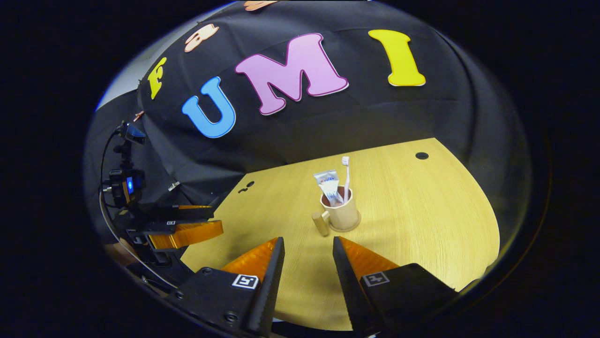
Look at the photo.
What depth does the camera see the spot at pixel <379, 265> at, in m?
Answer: Somewhere near 0.078 meters.
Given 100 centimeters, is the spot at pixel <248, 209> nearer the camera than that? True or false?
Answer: True.
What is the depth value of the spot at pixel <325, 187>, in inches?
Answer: Looks like 13.0 inches.
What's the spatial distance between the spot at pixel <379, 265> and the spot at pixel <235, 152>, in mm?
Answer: They're about 794 millimeters apart.
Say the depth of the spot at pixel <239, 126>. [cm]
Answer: Looks like 61.1 centimeters.
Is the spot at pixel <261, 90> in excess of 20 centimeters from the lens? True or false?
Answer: True.
